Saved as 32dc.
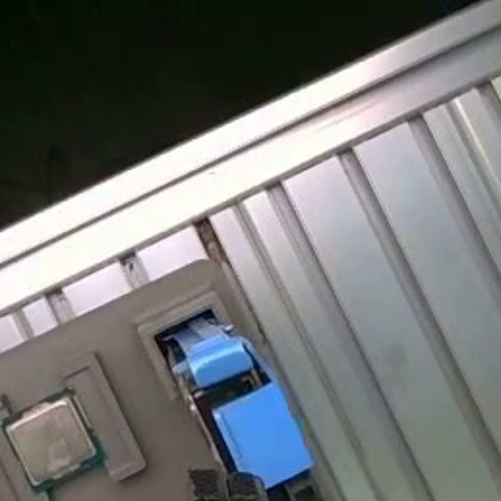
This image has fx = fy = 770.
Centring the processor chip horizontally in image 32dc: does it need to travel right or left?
right
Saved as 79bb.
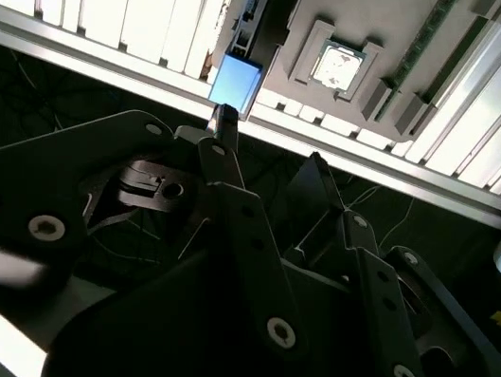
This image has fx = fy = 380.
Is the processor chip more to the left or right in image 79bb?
right
